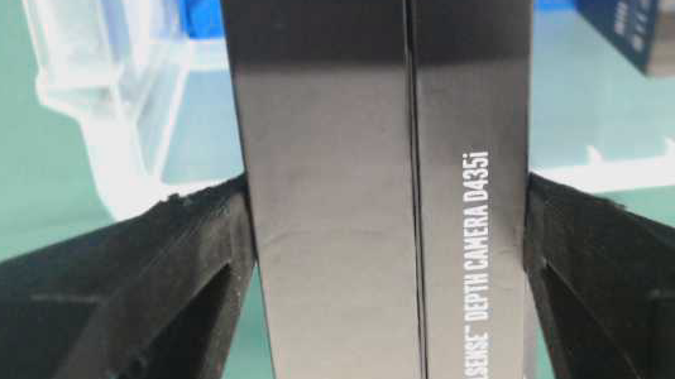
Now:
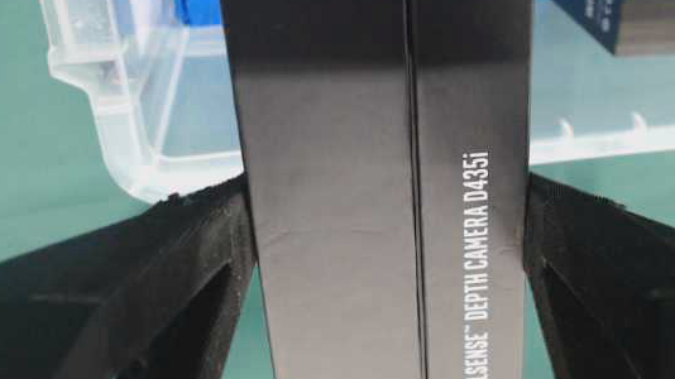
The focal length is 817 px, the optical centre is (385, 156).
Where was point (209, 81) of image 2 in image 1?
[214, 98]
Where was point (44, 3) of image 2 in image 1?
[32, 21]
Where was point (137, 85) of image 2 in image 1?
[134, 107]
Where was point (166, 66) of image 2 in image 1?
[168, 83]
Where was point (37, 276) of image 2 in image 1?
on the gripper
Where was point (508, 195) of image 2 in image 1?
moved
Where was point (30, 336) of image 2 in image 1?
on the gripper
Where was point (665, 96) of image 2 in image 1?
out of view
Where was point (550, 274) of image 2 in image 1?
on the gripper
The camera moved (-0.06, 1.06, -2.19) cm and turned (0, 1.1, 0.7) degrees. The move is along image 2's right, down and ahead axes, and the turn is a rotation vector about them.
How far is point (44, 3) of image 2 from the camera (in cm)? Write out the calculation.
In image 1: (32, 21)
Lens distortion: small
With the camera's turn undone = (32, 21) rotated by (0, -1.1, -0.7) degrees = (12, 24)
Shift in x = 12 - 44 = -32 px
Pixels from centre = 12 - 385 = -373 px
Depth = (focal length * move right - pixels from centre * move ahead) / shift = (817 * (-0.06) - (-373) * (-2.19)) / (-32) = (-49.02 - 816.87) / (-32) = -865.89 / (-32) = 27.1 cm
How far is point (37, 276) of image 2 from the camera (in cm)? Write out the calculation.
In image 1: it moves with the camera, so can't triangulate
Depth by eye ≈ 10.4 cm
